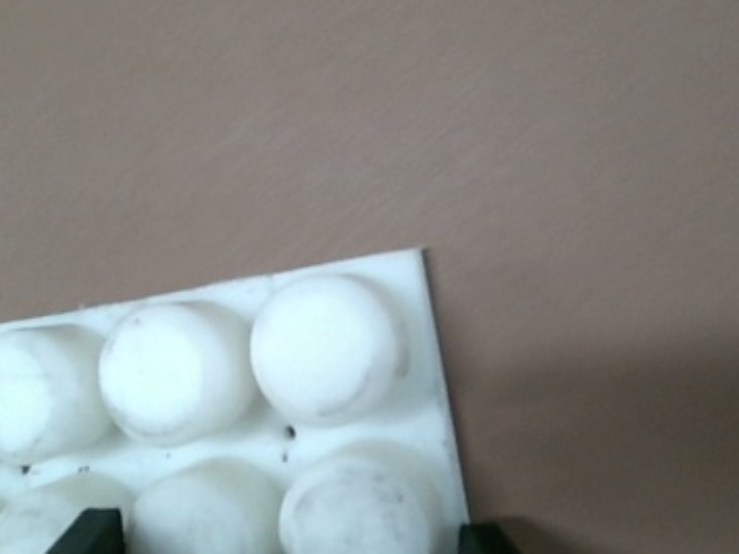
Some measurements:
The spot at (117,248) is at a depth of 18 cm.
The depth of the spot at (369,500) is 14 cm.
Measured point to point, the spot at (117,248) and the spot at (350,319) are 7 cm apart.
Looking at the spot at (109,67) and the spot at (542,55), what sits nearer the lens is the spot at (542,55).
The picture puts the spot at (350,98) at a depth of 16 cm.
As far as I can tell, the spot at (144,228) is 18 cm from the camera.
